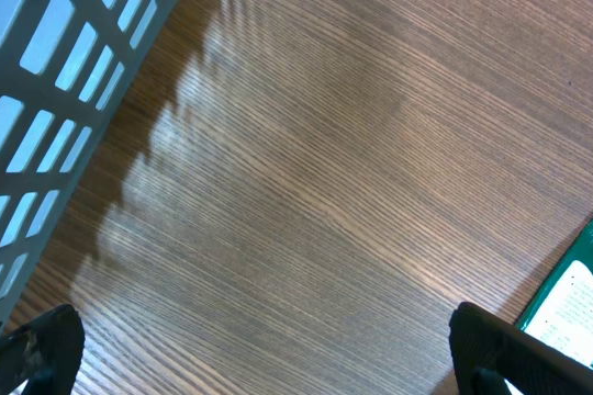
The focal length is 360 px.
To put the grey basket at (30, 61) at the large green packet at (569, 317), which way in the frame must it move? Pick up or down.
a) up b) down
b
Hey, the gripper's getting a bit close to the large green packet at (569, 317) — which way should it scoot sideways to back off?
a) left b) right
a
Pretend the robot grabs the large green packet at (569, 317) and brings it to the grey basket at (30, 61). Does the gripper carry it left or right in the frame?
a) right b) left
b
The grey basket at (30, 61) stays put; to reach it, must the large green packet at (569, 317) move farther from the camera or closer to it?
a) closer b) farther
a
